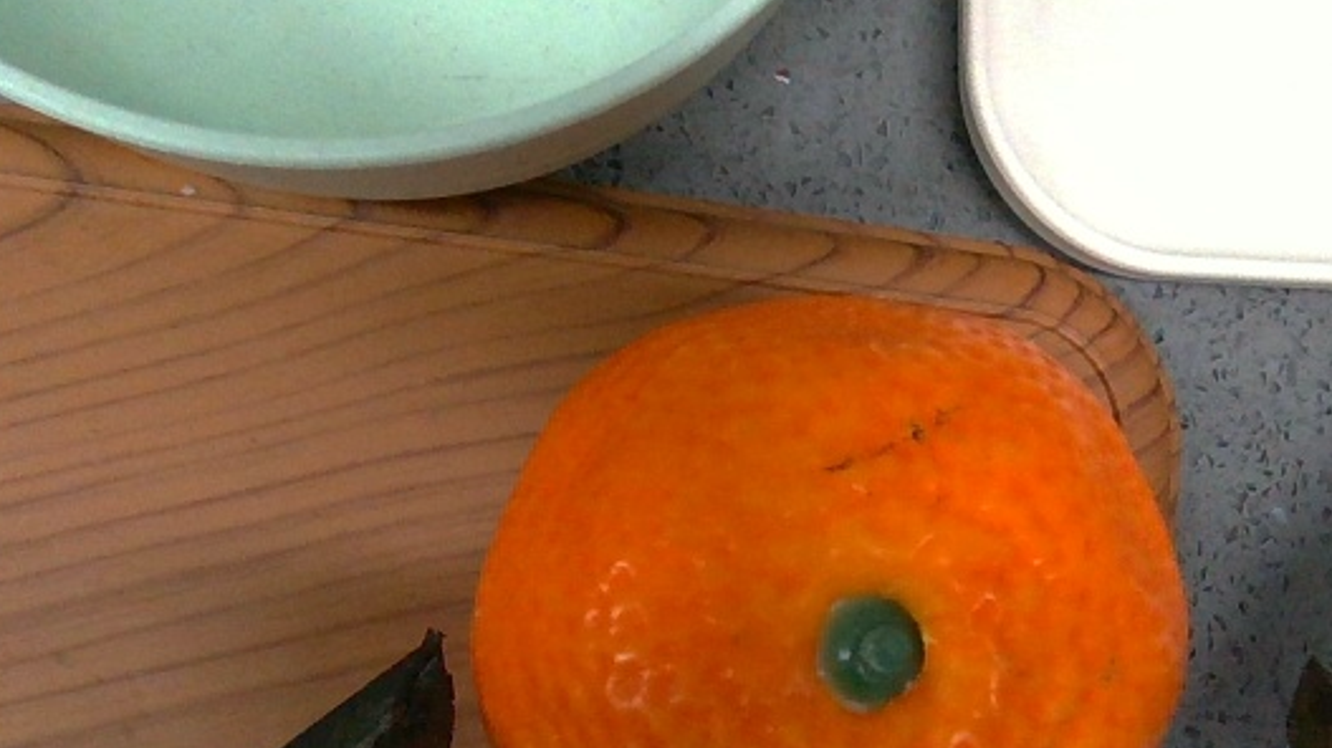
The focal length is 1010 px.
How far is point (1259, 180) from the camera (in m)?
0.177
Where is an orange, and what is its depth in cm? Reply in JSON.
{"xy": [822, 645], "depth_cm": 7.9}
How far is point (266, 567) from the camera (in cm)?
14.3
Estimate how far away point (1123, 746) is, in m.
0.085
